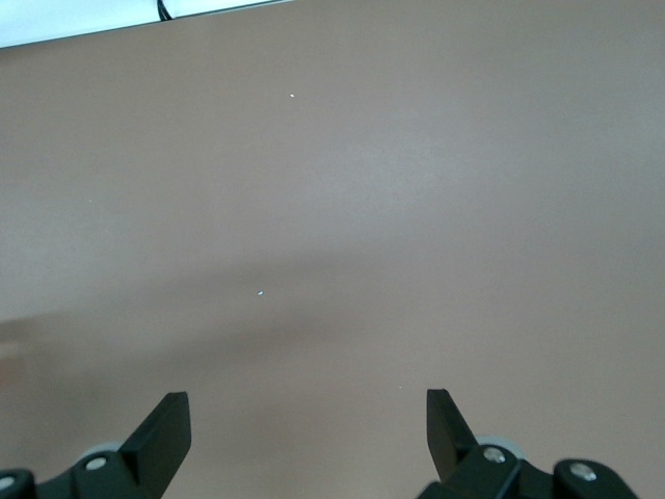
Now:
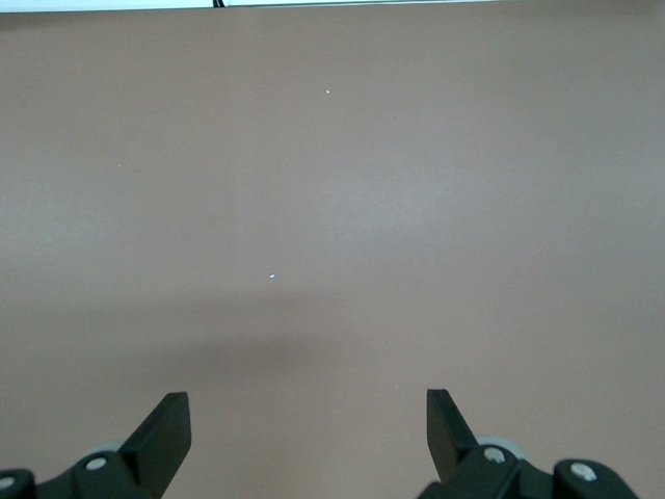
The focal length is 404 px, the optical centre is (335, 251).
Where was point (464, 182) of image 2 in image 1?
[447, 172]
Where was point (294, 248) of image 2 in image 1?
[280, 262]
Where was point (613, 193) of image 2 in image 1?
[605, 163]
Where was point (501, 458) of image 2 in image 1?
on the gripper
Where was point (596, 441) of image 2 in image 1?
[609, 416]
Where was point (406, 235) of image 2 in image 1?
[393, 234]
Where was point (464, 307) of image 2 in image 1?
[461, 299]
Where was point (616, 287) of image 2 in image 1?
[617, 260]
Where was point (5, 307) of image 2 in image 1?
[4, 355]
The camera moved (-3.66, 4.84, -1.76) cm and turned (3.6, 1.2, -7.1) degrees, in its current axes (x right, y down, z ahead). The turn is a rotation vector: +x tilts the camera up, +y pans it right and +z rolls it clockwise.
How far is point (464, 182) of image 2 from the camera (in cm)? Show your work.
Match in image 1: (447, 172)
Lens distortion: small
With the camera's turn undone = (447, 172) rotated by (-3.6, -1.2, 7.1) degrees = (444, 212)
Disparity in y = 212 - 182 = 30 px
Pixels from centre = 212 - 251 = -39 px
Depth = (focal length × move down - pixels from centre × move ahead) / disparity = (404 × 4.84 - (-39) × (-1.76)) / 30 = (1955.36 - 68.64) / 30 = 1886.72 / 30 = 62.9 cm
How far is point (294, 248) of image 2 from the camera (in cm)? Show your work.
Match in image 1: (280, 262)
Lens distortion: small
With the camera's turn undone = (280, 262) rotated by (-3.6, -1.2, 7.1) degrees = (269, 280)
Disparity in y = 280 - 248 = 32 px
Pixels from centre = 280 - 251 = 29 px
Depth = (focal length × move down - pixels from centre × move ahead) / disparity = (404 × 4.84 - 29 × (-1.76)) / 32 = (1955.36 - (-51.04)) / 32 = 2006.4 / 32 = 62.7 cm
